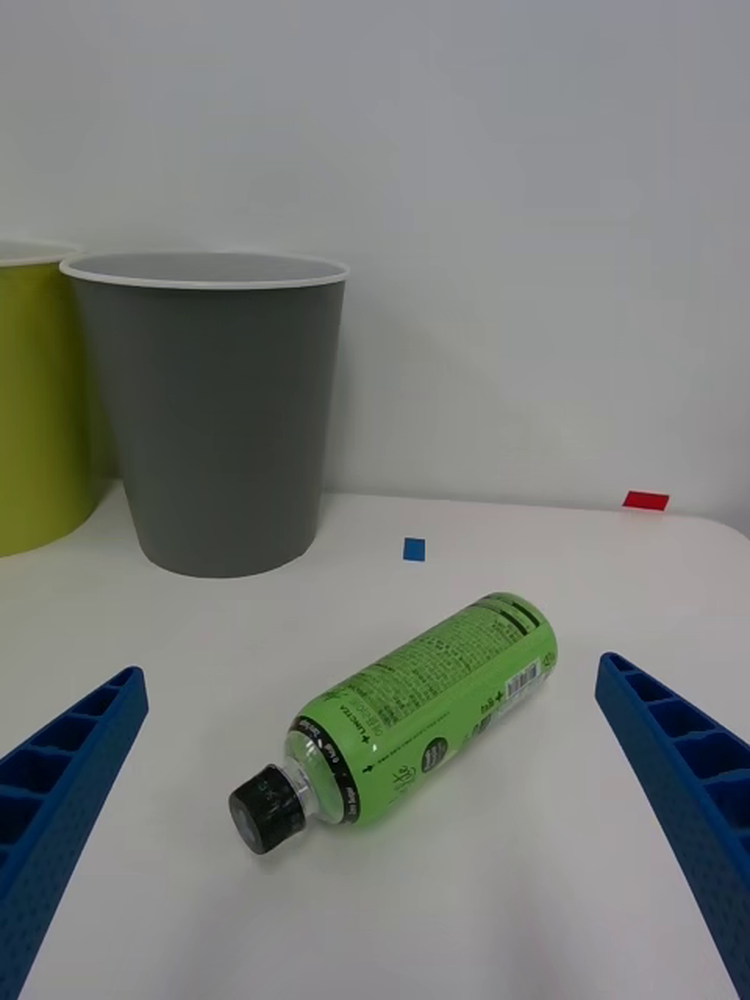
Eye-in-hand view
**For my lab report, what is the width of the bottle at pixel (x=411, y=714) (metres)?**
0.061 metres

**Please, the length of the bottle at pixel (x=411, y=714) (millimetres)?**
204 millimetres

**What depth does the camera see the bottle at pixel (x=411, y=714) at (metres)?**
0.299 metres

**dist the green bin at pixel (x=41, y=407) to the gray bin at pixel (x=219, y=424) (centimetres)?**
16.1 centimetres

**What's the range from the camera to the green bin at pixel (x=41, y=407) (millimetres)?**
475 millimetres

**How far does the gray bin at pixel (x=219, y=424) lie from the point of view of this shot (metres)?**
0.424 metres

